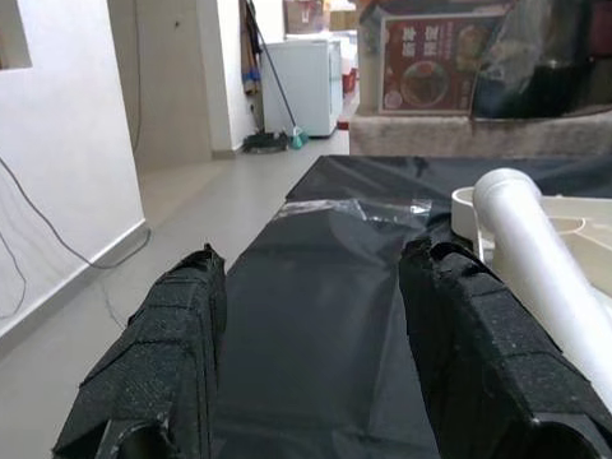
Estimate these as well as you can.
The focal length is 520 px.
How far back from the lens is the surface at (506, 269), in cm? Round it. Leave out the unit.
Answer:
36
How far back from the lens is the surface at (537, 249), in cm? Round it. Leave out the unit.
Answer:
33
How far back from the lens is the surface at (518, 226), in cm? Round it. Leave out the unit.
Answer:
37
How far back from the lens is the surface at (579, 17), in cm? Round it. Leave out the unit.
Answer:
100
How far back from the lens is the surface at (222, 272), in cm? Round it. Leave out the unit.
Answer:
11
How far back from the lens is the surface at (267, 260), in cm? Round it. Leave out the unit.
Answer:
48
